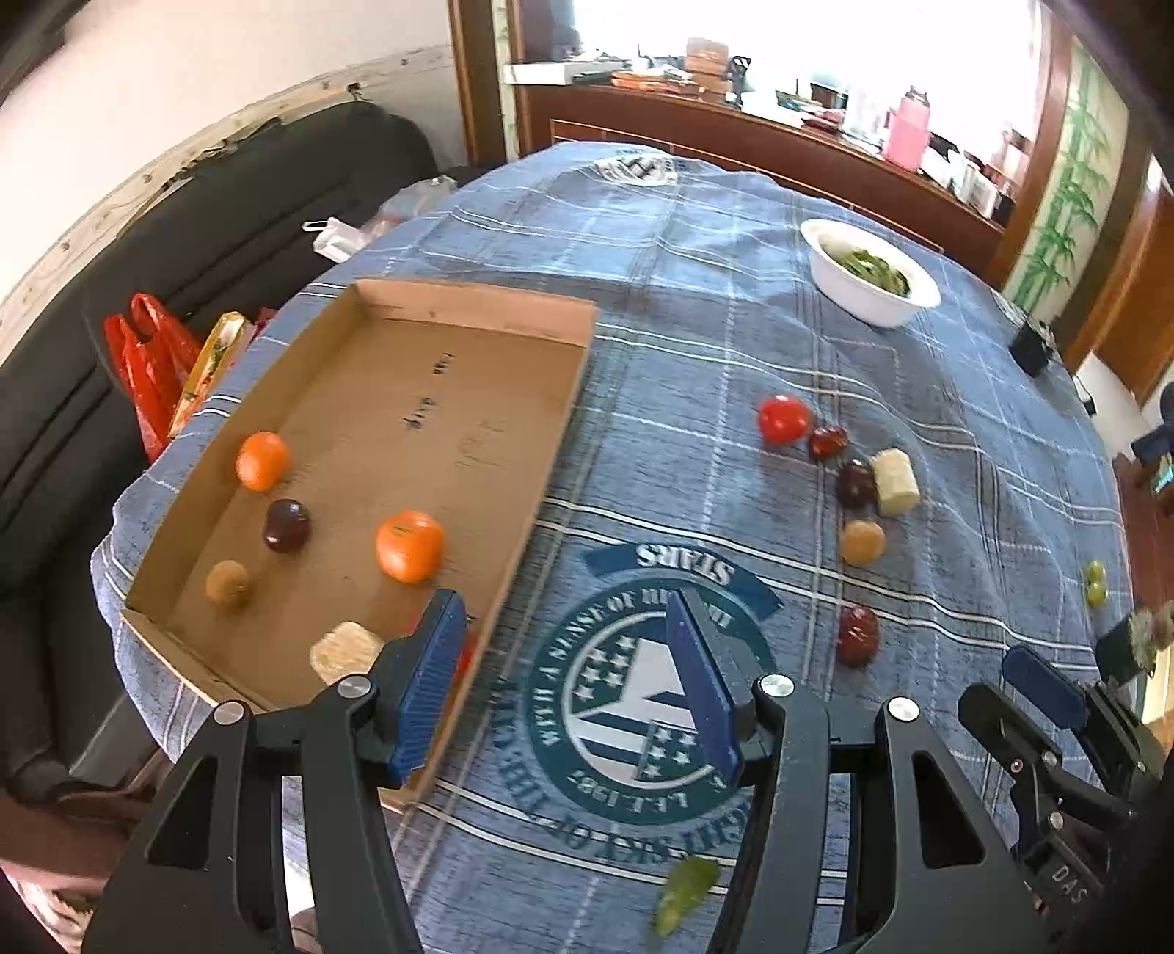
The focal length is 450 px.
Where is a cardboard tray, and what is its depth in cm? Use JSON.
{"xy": [417, 395], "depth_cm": 28.4}
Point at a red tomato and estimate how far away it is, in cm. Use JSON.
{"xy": [784, 419], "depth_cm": 24.6}
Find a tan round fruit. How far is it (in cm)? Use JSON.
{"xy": [230, 584], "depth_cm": 18.7}
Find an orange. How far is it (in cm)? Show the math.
Position in the image: (409, 541)
Opposite edges: (410, 511), (410, 583)
Apparent size = 583 - 511 = 72 px
Physical size ≈ 3.4 cm
Depth = focal length * physical size / apparent size = 450 * 3.4 / 72 = 21.2 cm
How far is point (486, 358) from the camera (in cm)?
30.3
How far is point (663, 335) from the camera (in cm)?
32.0
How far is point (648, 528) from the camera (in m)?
0.234
